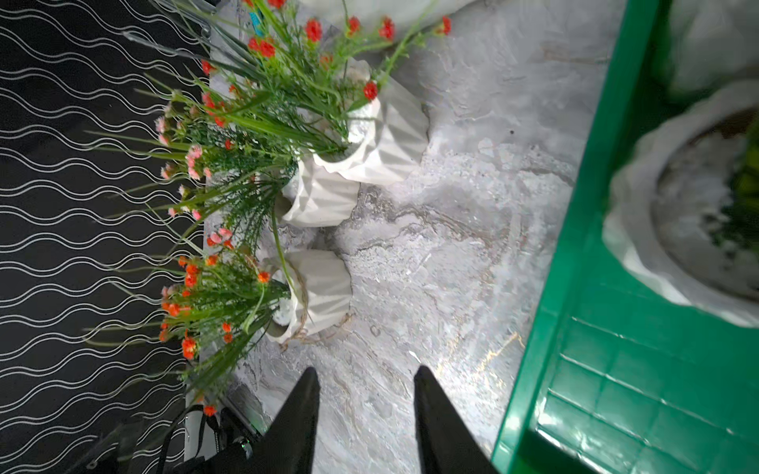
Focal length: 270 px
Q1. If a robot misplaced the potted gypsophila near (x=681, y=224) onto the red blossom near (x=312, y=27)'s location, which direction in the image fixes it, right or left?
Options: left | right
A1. right

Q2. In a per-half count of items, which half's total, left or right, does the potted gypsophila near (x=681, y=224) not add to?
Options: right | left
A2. left

